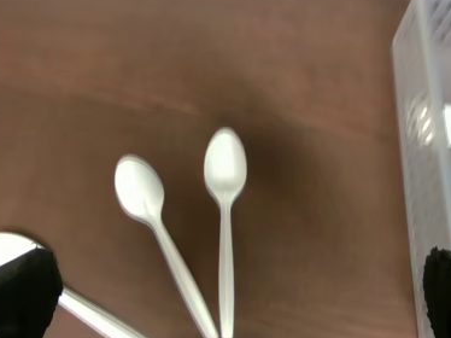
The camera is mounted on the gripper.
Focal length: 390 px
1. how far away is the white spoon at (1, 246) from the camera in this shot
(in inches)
11.9
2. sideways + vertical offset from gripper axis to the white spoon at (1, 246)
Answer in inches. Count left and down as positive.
(7.2, 5.5)
